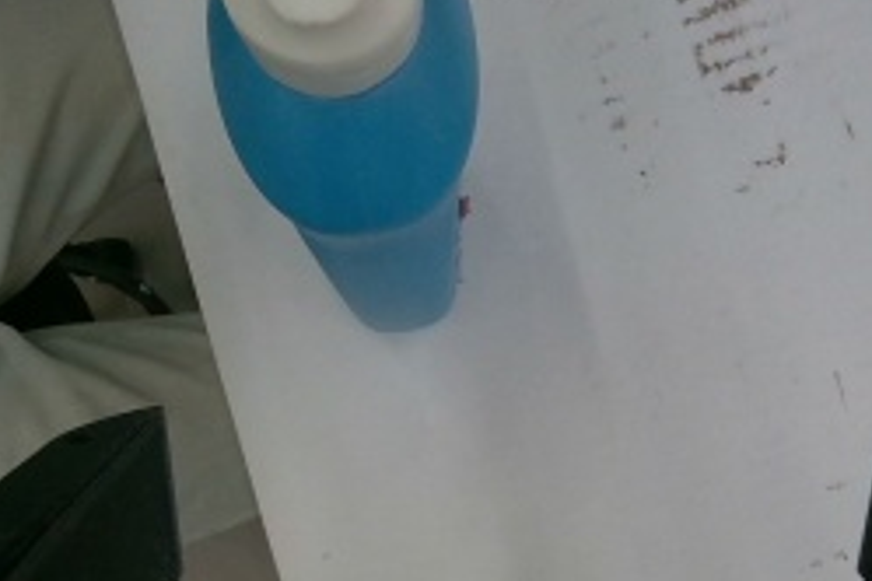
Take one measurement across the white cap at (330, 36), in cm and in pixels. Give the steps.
Physical span ≈ 2.7 cm
Opposite edges: (243, 36), (414, 36)
Span in pixels = 414 - 243 = 171 px
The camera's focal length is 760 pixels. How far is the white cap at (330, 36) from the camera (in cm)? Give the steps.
Depth = focal length · physical span / span in pixels = 760 · 2.7 / 171 = 12.0 cm
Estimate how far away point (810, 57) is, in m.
0.315
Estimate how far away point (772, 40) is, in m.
0.315
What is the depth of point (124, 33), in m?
0.313
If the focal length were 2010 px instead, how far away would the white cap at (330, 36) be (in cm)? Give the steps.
Depth = focal length · physical span / span in pixels = 2010 · 2.7 / 171 = 31.7 cm
